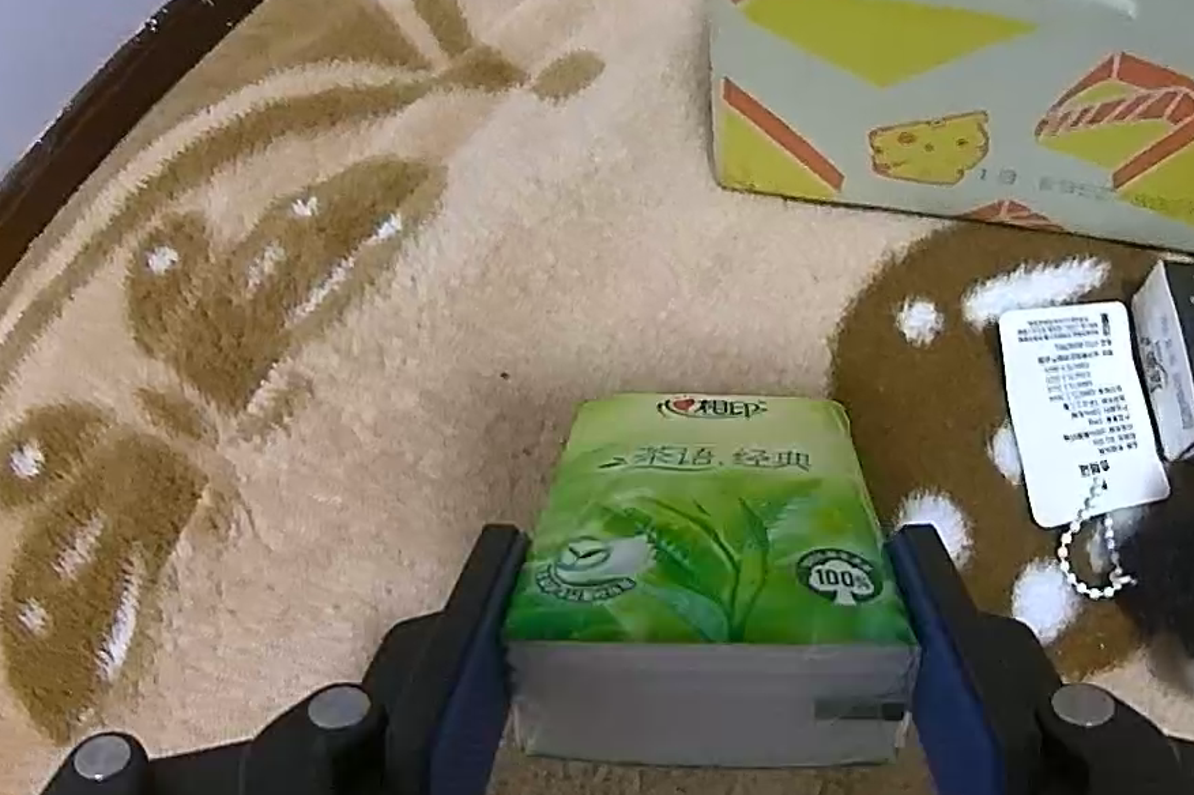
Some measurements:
Prompt: Which word wrongly describes where the green tissue pack at (703, 610) is relative to the paper tag at (1080, 419), left or right?
Response: right

Prompt: Suppose the paper tag at (1080, 419) and the green tissue pack at (703, 610) traded spots. Would the paper tag at (1080, 419) then be nearer the camera than the green tissue pack at (703, 610)?
Response: yes

Prompt: Setting something down next to the paper tag at (1080, 419) but not between the green tissue pack at (703, 610) and the paper tag at (1080, 419), which side of the paper tag at (1080, 419) should it go, right or left?
Response: right

Prompt: Treating the image as a 2D array with row 0 at the bottom, is the green tissue pack at (703, 610) in a higher-numbered row than the paper tag at (1080, 419)?
Response: no

Prompt: Towing the paper tag at (1080, 419) and the green tissue pack at (703, 610) away from the lens together, is the green tissue pack at (703, 610) the trailing one?
Response: yes

